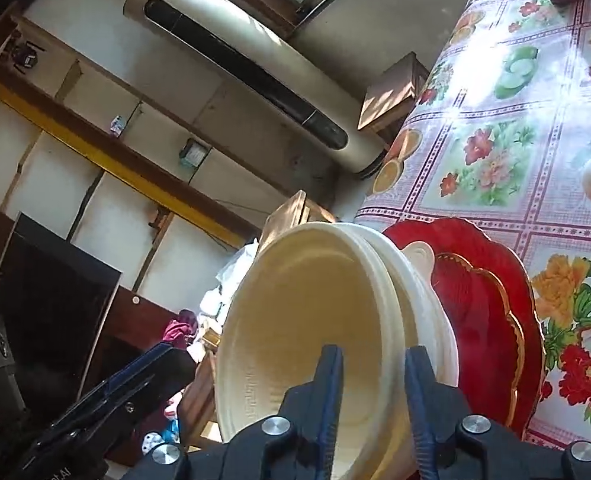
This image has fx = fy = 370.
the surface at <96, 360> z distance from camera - 1.78 m
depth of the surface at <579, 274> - 0.16 m
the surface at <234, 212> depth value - 2.06 m
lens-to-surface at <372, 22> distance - 1.52 m
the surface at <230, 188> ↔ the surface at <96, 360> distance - 1.25 m
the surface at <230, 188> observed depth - 2.03 m
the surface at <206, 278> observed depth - 2.09 m
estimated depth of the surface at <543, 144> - 0.22 m
